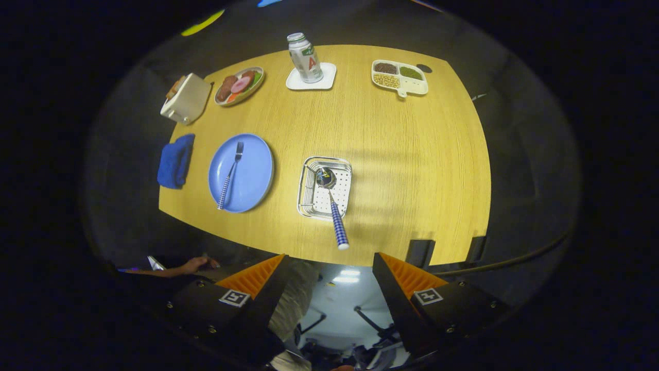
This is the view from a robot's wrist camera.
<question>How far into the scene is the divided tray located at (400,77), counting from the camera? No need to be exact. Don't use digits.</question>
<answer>three hundred twenty-seven millimetres</answer>
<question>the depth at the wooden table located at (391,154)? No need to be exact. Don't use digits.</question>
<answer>three hundred thirty-eight millimetres</answer>
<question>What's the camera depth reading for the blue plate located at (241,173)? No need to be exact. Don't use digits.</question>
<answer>three hundred seventy-one millimetres</answer>
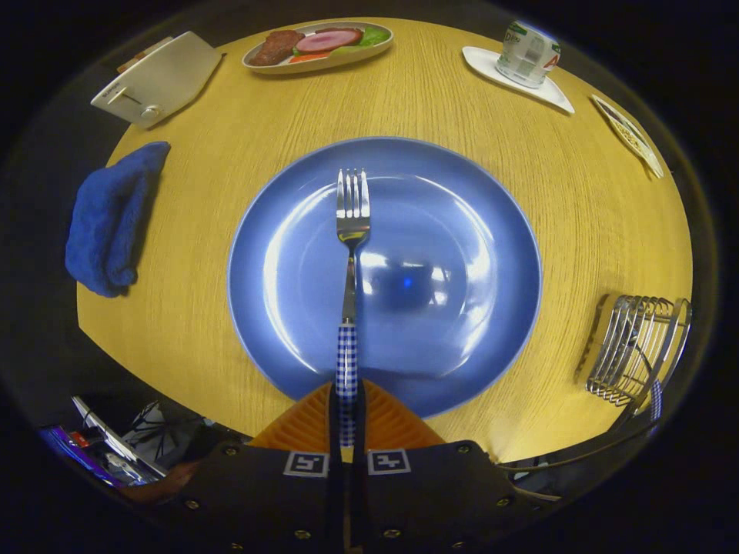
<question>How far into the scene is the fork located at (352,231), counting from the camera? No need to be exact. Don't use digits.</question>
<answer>one hundred sixty-two millimetres</answer>
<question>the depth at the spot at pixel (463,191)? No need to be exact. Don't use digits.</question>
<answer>one hundred fifty-nine millimetres</answer>
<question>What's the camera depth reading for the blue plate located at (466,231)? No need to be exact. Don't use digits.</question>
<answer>one hundred sixty-one millimetres</answer>
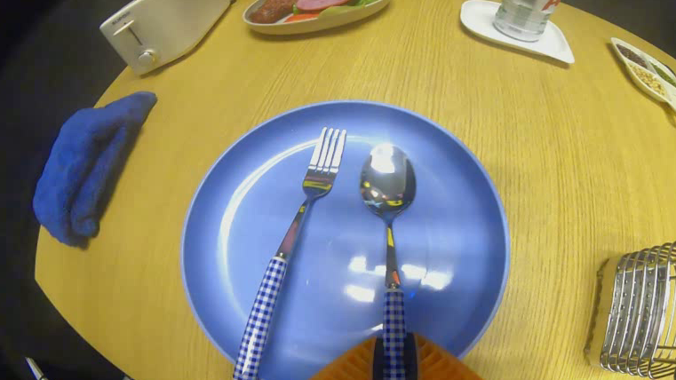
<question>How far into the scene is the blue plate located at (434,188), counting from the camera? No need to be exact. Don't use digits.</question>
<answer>one hundred eighty-two millimetres</answer>
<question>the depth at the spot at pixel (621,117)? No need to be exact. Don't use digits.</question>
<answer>one hundred ninety-four millimetres</answer>
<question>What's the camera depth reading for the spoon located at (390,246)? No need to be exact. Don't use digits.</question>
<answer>one hundred sixty-nine millimetres</answer>
